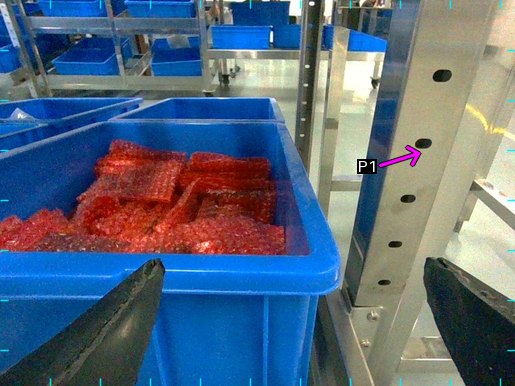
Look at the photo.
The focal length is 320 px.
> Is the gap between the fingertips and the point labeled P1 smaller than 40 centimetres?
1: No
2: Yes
2
